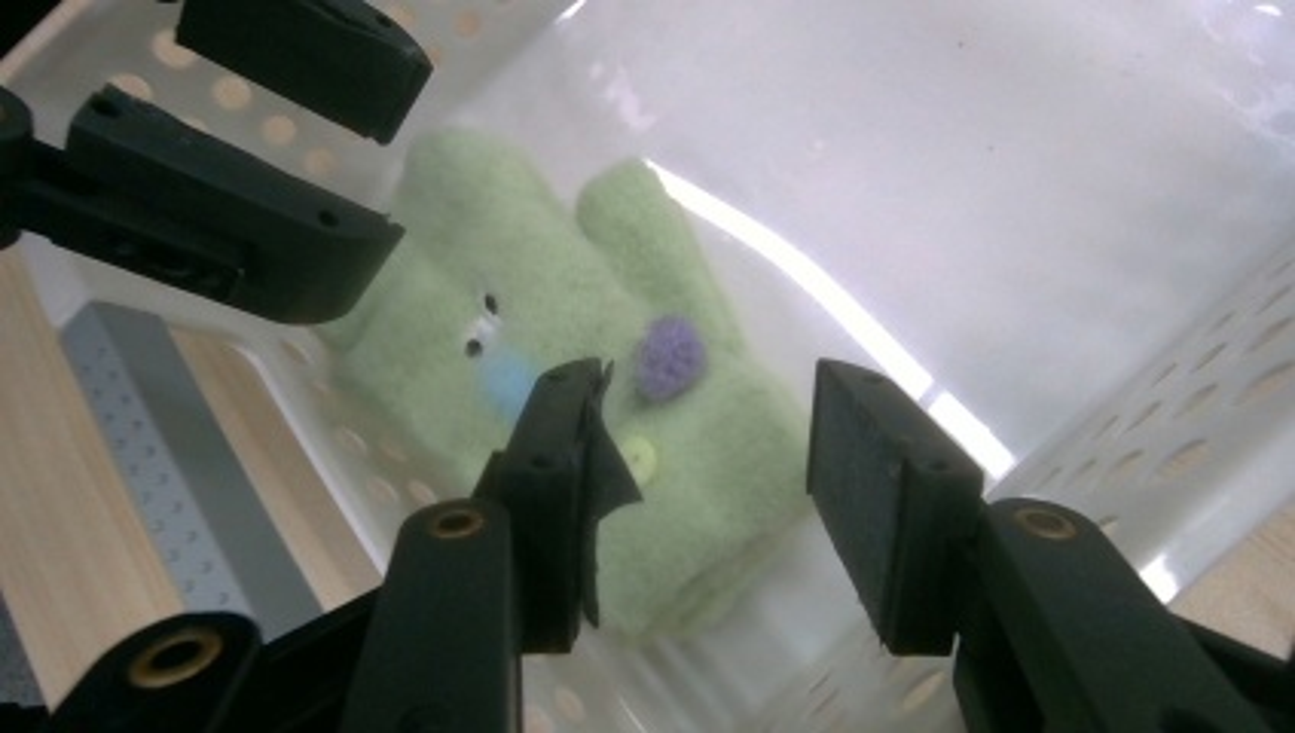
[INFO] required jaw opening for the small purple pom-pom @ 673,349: 13 millimeters
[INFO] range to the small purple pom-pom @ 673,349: 136 millimeters
